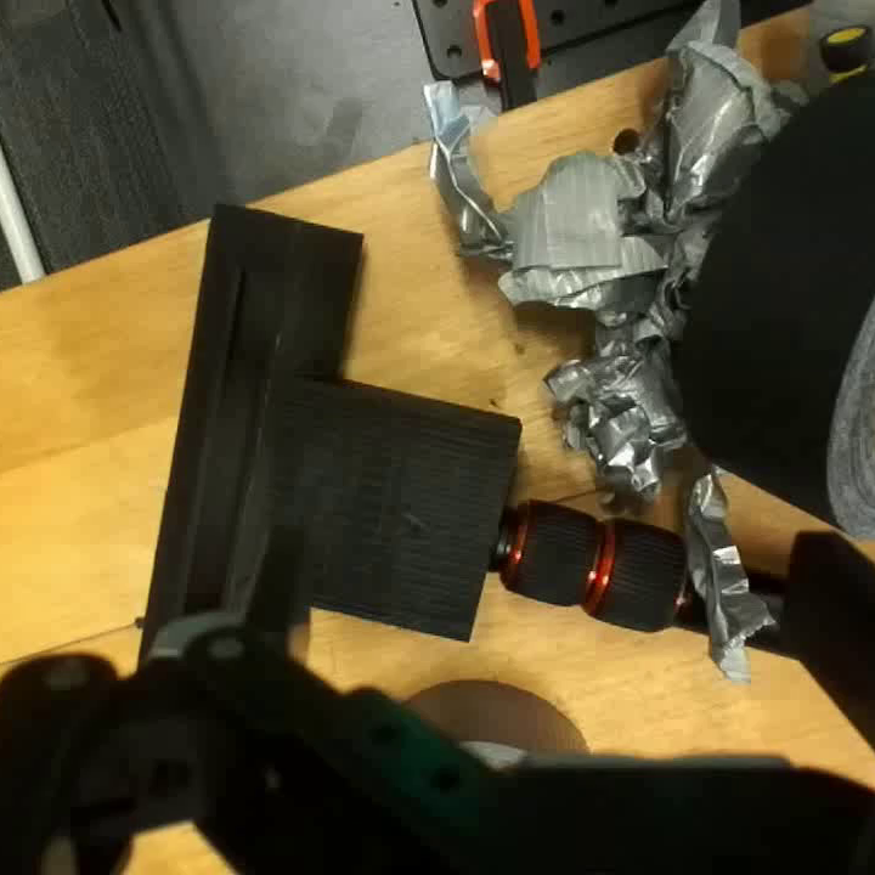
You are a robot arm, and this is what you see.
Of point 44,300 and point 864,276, point 864,276 is higher.
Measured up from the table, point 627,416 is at 5.1 cm.
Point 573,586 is 5.2 cm above the table.
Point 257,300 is 3.6 cm above the table.
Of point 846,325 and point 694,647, point 694,647 is lower.
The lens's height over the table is 34.3 cm.
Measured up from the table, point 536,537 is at 5.0 cm.
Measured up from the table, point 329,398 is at 4.7 cm.
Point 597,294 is 6.7 cm above the table.
